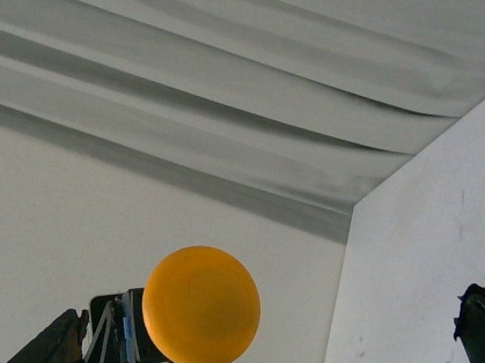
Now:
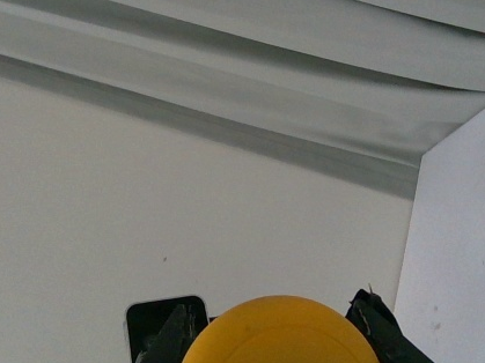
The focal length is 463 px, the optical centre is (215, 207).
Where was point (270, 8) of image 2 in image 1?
[223, 75]
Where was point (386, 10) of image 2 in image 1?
[317, 84]
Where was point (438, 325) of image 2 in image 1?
[362, 353]
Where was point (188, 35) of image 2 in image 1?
[153, 91]
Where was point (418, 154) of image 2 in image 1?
[351, 204]
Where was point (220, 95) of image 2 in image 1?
[179, 143]
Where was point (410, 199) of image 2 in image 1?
[343, 243]
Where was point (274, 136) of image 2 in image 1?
[226, 183]
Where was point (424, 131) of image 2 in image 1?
[354, 184]
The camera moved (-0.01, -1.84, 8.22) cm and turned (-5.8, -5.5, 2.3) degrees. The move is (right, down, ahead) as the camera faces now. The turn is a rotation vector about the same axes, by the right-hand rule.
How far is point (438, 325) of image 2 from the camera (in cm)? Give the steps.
In image 1: (362, 353)
Lens distortion: small
Corrected for the turn = (362, 353) rotated by (5.8, 5.5, -2.3) degrees = (413, 300)
Disparity in x = 413 − 438 = -25 px
Pixels from centre = 413 − 215 = 198 px
Depth = (focal length × move right − pixels from centre × move ahead) ÷ disparity = (463 × (-0.01) − 198 × 8.22) ÷ (-25) = (-4.63 − 1627.56) ÷ (-25) = -1632.19 ÷ (-25) = 65.3 cm
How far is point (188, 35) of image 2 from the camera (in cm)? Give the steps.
In image 1: (153, 91)
Lens distortion: small
Corrected for the turn = (153, 91) rotated by (5.8, 5.5, -2.3) degrees = (191, 43)
Disparity in y = 43 − 35 = 8 px, too small to triangulate
Estimated depth ≈ 63.9 cm
